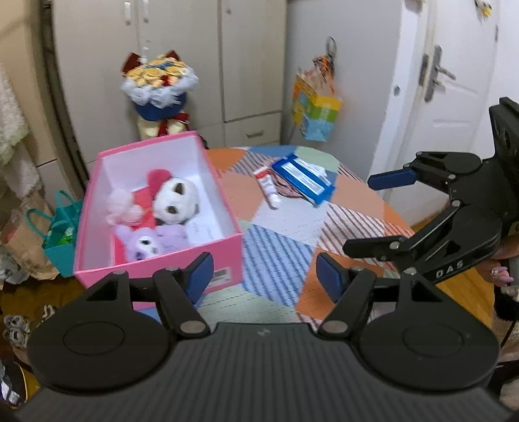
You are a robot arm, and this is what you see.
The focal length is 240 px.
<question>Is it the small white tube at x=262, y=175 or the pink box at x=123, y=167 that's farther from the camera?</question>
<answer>The small white tube.</answer>
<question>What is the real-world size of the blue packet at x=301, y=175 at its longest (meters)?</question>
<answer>~0.127 meters.</answer>
